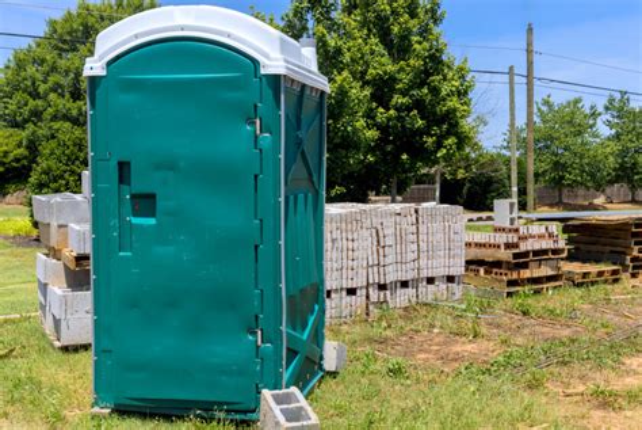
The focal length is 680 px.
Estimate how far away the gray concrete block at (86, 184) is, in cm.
841.4
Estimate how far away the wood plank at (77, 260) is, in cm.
781.2
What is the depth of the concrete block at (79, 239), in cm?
764.1
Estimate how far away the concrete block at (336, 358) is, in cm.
689.8
